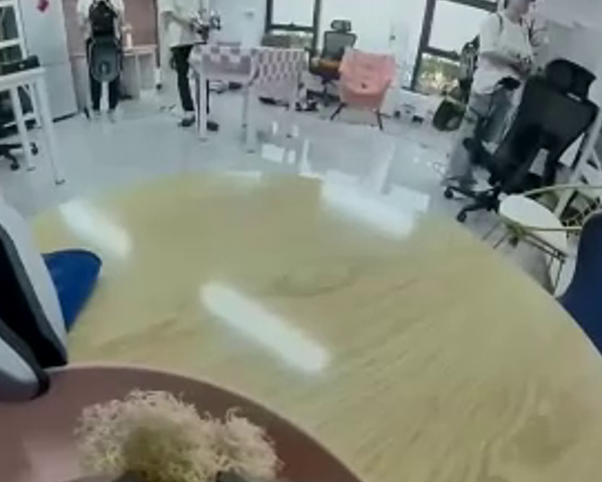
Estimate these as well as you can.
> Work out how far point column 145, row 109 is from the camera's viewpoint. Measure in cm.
400.5 centimetres
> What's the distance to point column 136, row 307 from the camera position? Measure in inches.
7.9 inches
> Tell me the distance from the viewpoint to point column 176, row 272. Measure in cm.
24.0 centimetres
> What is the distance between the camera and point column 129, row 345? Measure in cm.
17.4 centimetres
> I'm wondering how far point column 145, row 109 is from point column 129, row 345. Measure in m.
4.609 metres
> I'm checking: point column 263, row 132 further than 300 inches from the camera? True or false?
false
